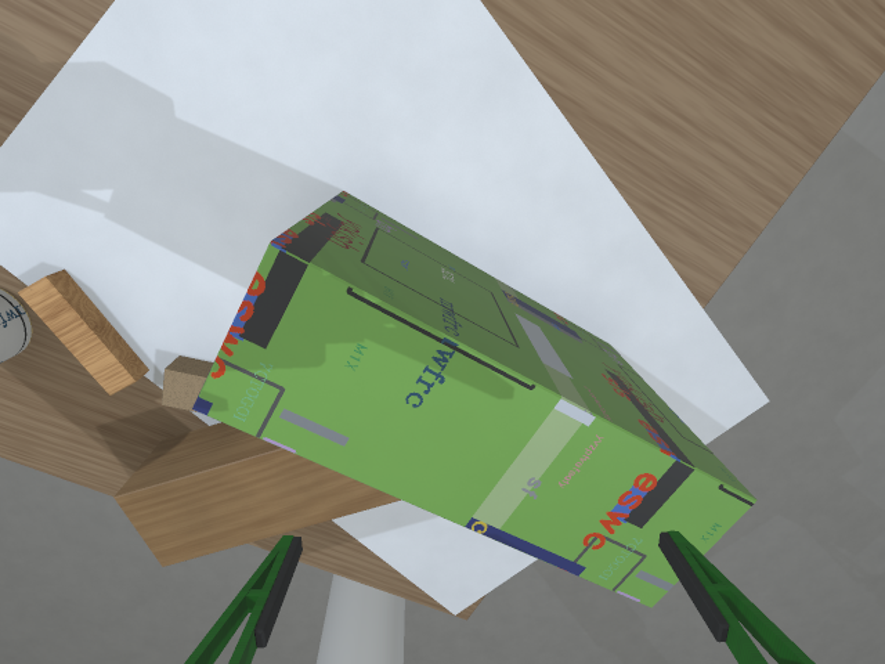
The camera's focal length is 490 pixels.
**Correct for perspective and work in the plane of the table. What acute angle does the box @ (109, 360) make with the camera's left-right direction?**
63°

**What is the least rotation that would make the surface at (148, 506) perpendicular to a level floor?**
90°

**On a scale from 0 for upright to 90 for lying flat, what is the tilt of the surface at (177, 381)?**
89°

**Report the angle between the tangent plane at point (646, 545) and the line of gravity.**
90°

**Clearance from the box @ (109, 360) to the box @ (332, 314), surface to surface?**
12.6 cm

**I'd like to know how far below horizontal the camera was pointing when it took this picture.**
68°

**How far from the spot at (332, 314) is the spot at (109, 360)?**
24.2 cm

